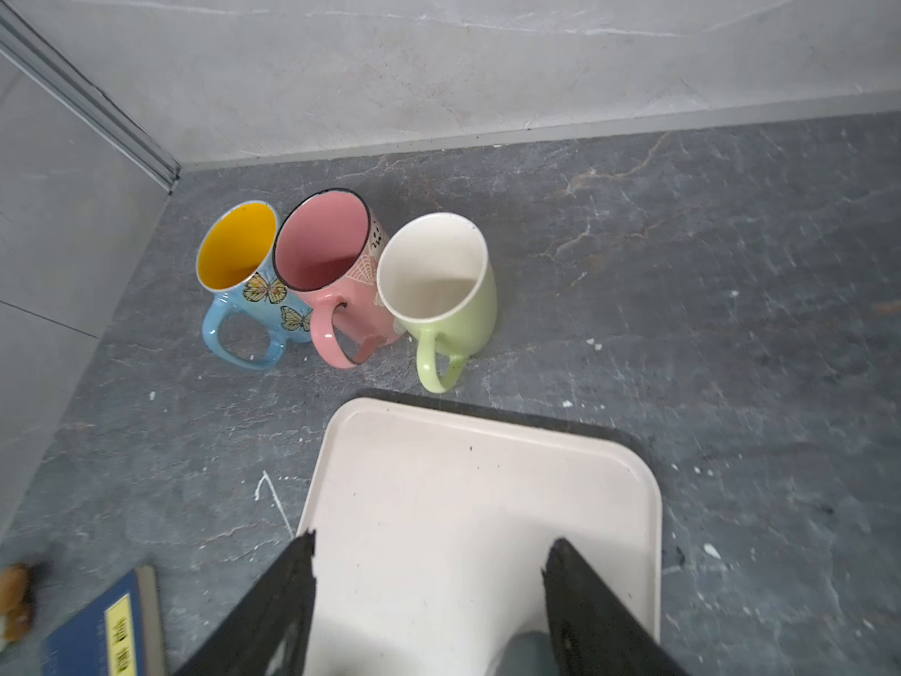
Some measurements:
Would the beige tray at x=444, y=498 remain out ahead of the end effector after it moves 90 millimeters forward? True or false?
true
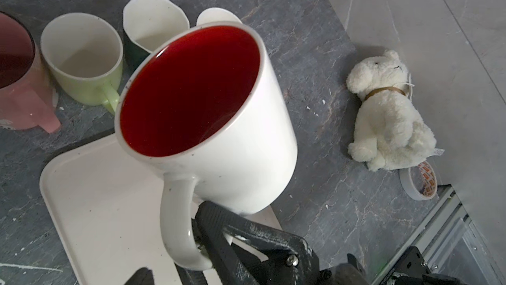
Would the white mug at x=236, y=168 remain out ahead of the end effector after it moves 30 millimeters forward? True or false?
true
